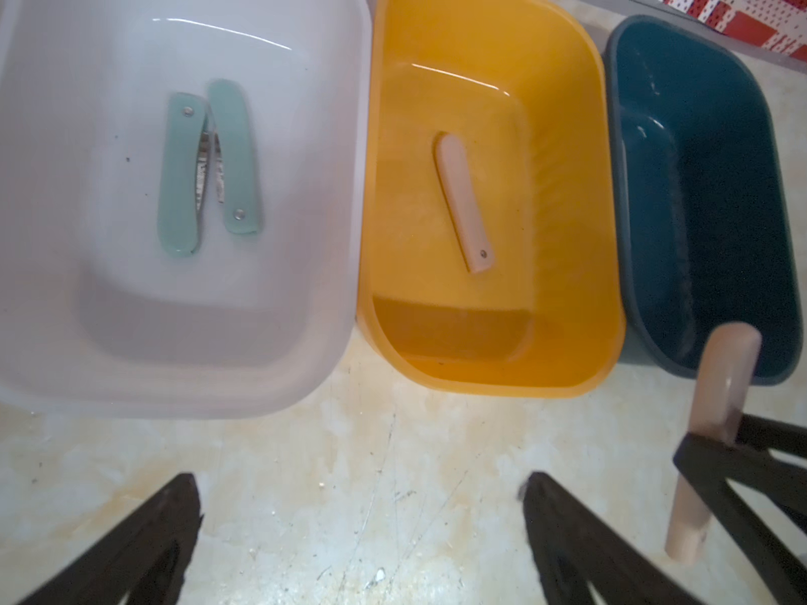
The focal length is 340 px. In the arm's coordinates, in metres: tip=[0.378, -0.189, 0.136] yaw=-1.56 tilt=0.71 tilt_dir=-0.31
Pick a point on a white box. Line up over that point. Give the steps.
White box: at (27, 236)
Spot straight below the gripper: (305, 426)
Gap right in the picture ≈ -0.133 m
Gap up in the picture ≈ 0.087 m
Picture right, in the arm's axes = (cos(yaw), sin(yaw)) = (cos(-1.56), sin(-1.56)) = (0.011, -1.000)
Picture up, in the arm's axes = (-sin(yaw), cos(yaw)) = (1.000, 0.011)
Move = gap right * picture right + gap up * picture up = -0.133 * (0.011, -1.000) + 0.087 * (1.000, 0.011) = (0.086, 0.134) m
New position = tip + move = (0.378, -0.189) + (0.086, 0.134) = (0.464, -0.055) m
Length of the move = sqrt(0.086^2 + 0.134^2) = 0.159 m
Lined up already (within 0.02 m)? 0.159 >= 0.02, so no
